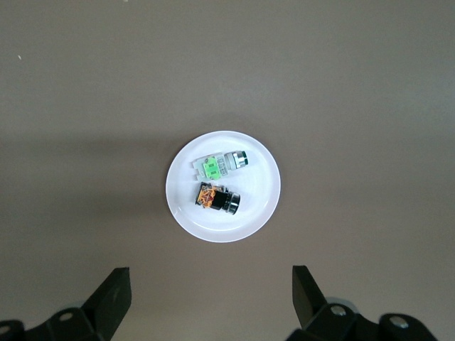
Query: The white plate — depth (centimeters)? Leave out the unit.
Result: 45.6
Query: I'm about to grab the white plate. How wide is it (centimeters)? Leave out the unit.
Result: 18.5
